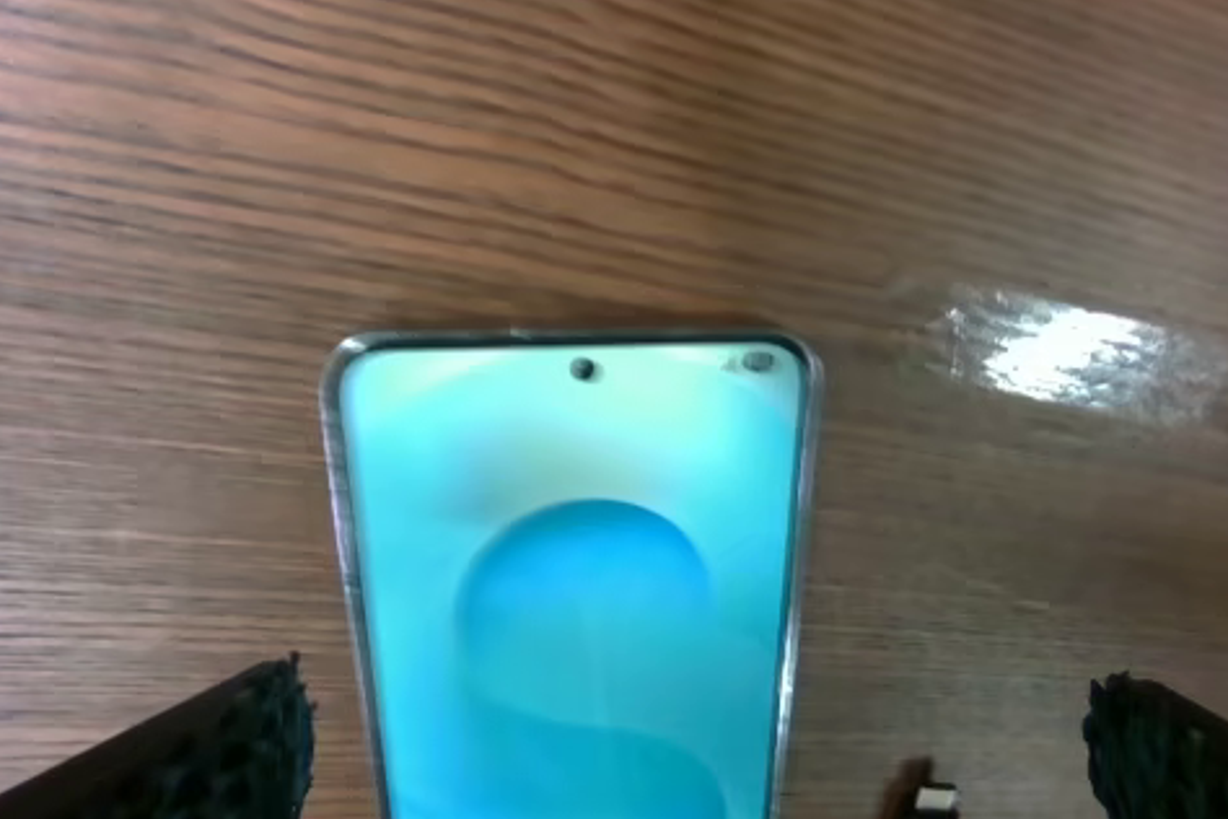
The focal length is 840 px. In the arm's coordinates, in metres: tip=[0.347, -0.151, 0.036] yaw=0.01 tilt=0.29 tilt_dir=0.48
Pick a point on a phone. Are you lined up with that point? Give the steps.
Phone: at (571, 470)
Spot straight below the gripper: (648, 554)
Error right in the picture ≈ -0.012 m
Error up in the picture ≈ 0.015 m
Picture right, in the arm's axes = (cos(yaw), sin(yaw)) = (cos(0.01), sin(0.01)) = (1.000, 0.010)
Picture up, in the arm's axes = (-sin(yaw), cos(yaw)) = (-0.010, 1.000)
Move = error right * picture right + error up * picture up = -0.012 * (1.000, 0.010) + 0.015 * (-0.010, 1.000) = (-0.012, 0.015) m
New position = tip + move = (0.347, -0.151) + (-0.012, 0.015) = (0.335, -0.136) m
Distance to move = sqrt((-0.012)^2 + 0.015^2) = 0.019 m
Lined up (within 0.02 m)? 0.019 < 0.02, so yes
